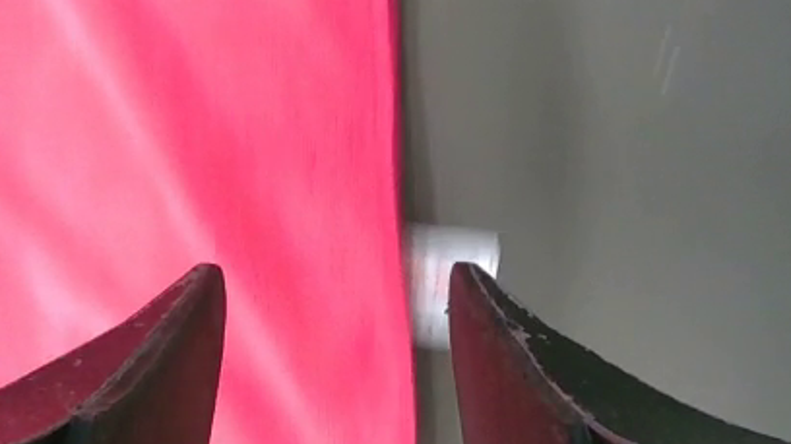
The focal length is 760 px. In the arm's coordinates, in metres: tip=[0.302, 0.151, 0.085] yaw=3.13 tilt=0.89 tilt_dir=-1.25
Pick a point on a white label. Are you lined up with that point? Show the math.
White label: at (435, 247)
Going straight down, the gripper lands at: (431, 239)
Offset right in the image ≈ 0.001 m
Offset up in the image ≈ -0.002 m
Image right, in the arm's axes = (cos(yaw), sin(yaw)) = (cos(3.13), sin(3.13)) = (-1.000, 0.012)
Image up, in the arm's axes = (-sin(yaw), cos(yaw)) = (-0.012, -1.000)
Move = offset right * image right + offset up * image up = 0.001 * (-1.000, 0.012) + (-0.002) * (-0.012, -1.000) = (-0.001, 0.002) m
New position = tip + move = (0.302, 0.151) + (-0.001, 0.002) = (0.301, 0.153) m
Distance to move = sqrt((-0.001)^2 + 0.002^2) = 0.002 m
Lined up (within 0.02 m)? 0.002 < 0.02, so yes
